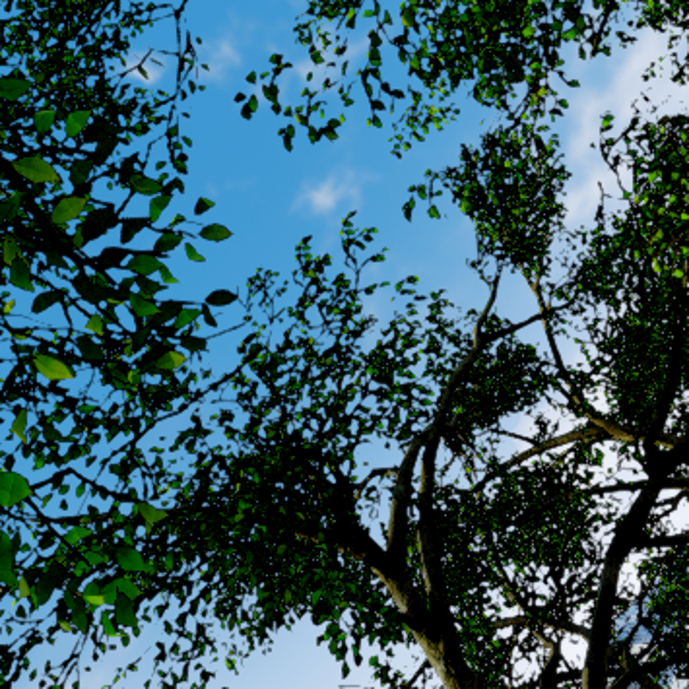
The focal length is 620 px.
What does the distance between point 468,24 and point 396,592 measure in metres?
8.11

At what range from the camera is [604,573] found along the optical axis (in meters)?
7.28

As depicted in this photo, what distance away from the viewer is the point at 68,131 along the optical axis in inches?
82.6

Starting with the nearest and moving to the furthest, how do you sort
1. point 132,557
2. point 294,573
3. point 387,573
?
1. point 132,557
2. point 294,573
3. point 387,573

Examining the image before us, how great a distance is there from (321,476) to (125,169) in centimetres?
626

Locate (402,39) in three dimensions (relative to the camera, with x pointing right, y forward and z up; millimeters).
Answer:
(503, 5035, 2652)

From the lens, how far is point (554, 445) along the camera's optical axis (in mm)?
19780

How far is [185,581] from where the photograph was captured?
8.57m

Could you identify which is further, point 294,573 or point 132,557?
point 294,573

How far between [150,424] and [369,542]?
213 inches

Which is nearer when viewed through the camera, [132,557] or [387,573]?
[132,557]

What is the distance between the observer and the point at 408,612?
9388 mm

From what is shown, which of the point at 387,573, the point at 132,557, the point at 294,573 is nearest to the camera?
the point at 132,557

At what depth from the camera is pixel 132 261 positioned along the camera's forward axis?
2.18 m

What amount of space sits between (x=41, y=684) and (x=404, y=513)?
5.53m

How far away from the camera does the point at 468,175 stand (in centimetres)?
666

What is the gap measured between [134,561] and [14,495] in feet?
2.85

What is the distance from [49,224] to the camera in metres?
2.13

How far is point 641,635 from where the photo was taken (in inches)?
1554

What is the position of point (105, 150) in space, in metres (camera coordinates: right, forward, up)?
(-0.97, 2.44, 0.79)

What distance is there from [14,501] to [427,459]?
892cm

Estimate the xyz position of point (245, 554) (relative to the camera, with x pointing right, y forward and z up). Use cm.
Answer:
(-80, 541, -165)
